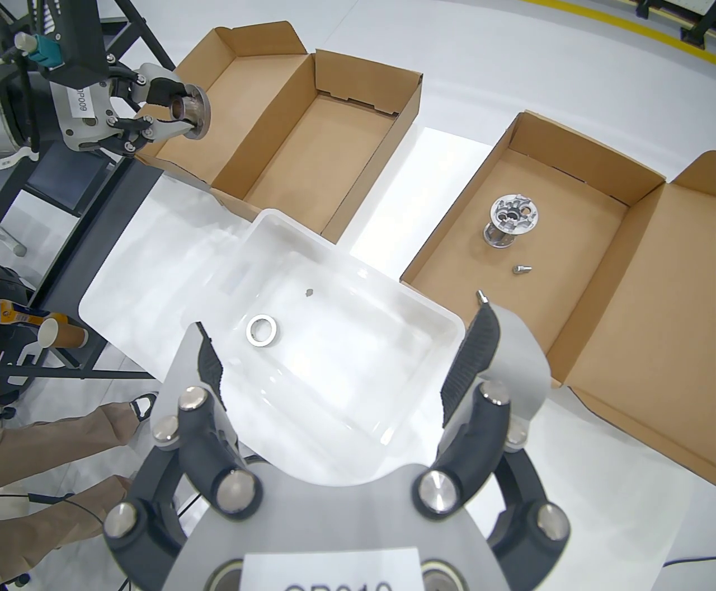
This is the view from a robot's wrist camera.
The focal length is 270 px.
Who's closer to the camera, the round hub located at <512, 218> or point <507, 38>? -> The round hub located at <512, 218>
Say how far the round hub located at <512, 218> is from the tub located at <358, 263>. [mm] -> About 210 millimetres
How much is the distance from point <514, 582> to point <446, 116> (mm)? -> About 1361 millimetres
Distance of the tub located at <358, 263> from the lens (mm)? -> About 333 millimetres
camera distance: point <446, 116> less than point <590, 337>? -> No
